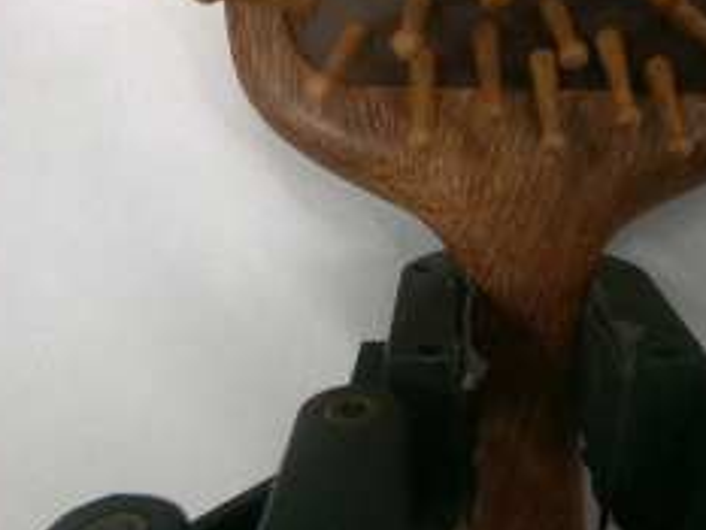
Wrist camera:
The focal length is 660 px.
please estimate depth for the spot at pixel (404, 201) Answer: Close to 8.0cm.
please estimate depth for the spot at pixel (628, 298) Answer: Close to 7.7cm.
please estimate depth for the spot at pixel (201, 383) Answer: Close to 11.4cm.
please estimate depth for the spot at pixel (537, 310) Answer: Close to 7.9cm.
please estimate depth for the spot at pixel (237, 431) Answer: Close to 11.4cm.
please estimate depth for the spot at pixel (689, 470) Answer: Close to 6.7cm.
